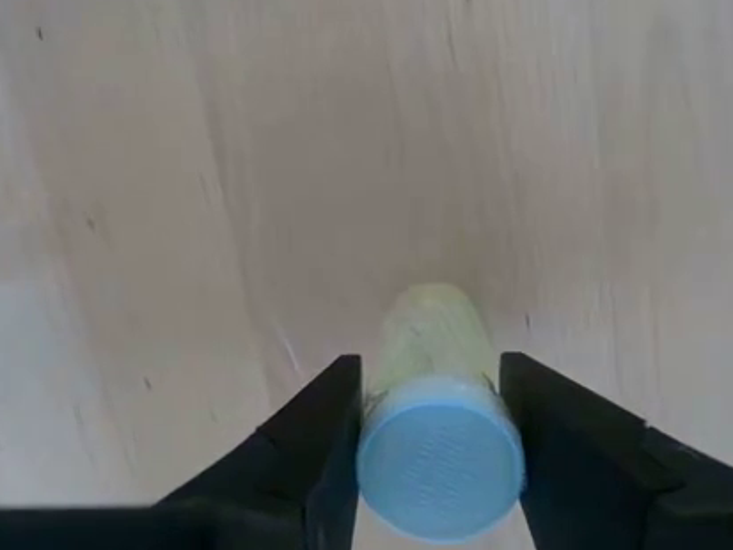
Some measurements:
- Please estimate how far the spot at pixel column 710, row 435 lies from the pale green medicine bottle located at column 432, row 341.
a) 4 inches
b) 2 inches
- a)
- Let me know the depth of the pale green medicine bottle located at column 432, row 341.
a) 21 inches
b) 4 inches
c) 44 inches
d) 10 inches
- b)
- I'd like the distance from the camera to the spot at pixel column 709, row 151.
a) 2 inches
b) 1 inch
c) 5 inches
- c)
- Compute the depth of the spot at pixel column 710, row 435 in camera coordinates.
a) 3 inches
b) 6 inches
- b)
